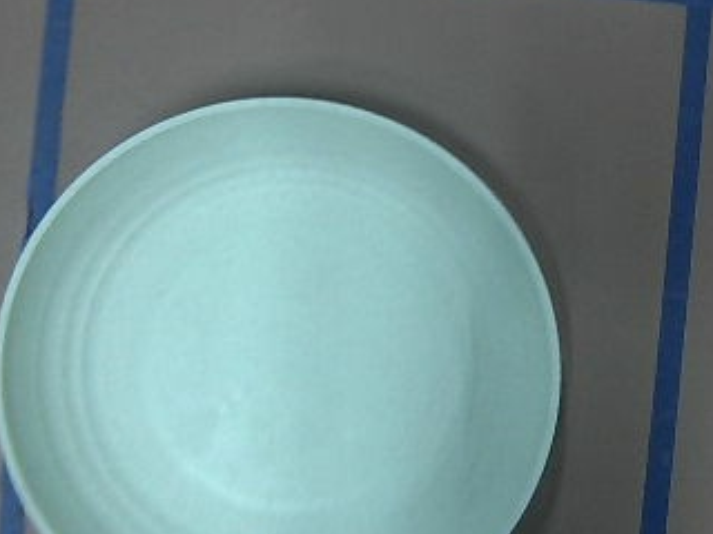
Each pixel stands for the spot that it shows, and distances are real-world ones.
How far would I have to move to get from the point at column 558, row 252 to the point at column 473, row 156 in a straight line? -> 4.9 cm
Camera distance of the point at column 277, row 381? -> 40.1 cm
Estimate depth: the point at column 344, row 261. -> 39.5 cm
How far off is the point at column 473, row 156 from whoever took this picture? -> 39.1 cm
distance the point at column 277, row 381 and the point at column 344, row 261 -> 5.2 cm
